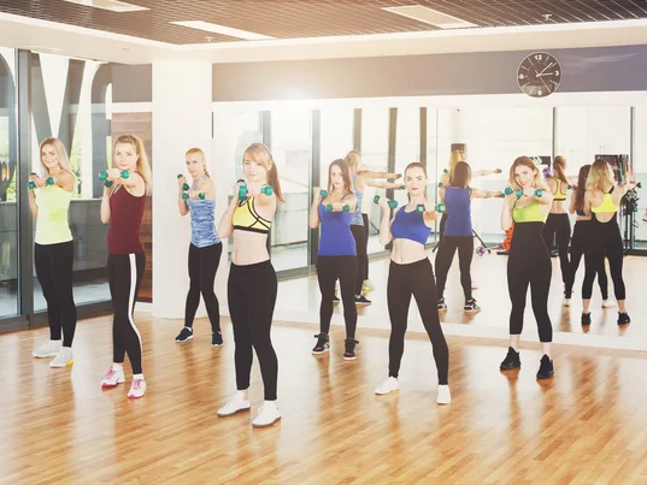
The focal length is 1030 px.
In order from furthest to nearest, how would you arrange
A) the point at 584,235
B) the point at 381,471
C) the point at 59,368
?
the point at 584,235 > the point at 59,368 > the point at 381,471

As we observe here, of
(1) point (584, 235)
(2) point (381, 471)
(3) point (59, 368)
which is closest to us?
(2) point (381, 471)

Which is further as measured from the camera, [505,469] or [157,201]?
[157,201]

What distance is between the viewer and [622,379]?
23.1 feet

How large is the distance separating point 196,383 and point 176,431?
48.3 inches

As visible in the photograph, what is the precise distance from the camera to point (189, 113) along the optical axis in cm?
954

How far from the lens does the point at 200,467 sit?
16.1 feet

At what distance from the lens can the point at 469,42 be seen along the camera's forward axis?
8188mm

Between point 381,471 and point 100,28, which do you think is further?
point 100,28

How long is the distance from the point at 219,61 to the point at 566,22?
3.56 meters

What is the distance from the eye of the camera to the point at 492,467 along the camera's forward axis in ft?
16.3

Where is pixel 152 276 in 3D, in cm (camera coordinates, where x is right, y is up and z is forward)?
(-164, -32, 987)

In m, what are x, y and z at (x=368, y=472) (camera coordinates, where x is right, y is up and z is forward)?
(0.21, -1.08, 4.87)

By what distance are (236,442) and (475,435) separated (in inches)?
50.5

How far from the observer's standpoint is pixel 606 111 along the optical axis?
27.9 ft

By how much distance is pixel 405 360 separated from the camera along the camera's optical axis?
7.68 metres

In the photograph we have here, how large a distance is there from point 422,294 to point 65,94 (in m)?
4.72

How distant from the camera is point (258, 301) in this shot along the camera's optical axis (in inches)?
219

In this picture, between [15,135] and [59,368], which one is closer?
[59,368]

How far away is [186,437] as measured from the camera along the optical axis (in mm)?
5471

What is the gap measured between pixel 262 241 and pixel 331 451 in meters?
1.19

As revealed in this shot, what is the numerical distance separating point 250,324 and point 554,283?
4.36 metres

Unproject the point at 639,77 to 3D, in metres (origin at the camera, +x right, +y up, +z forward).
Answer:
(2.49, 1.30, 8.18)
